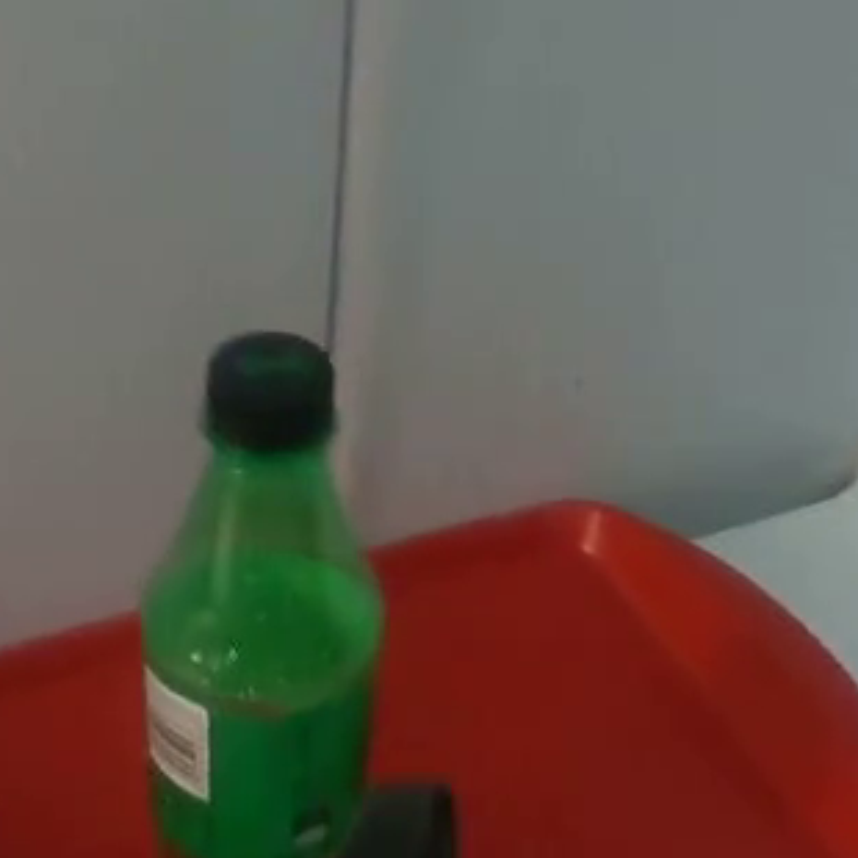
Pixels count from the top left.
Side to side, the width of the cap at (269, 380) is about 2.8 centimetres.
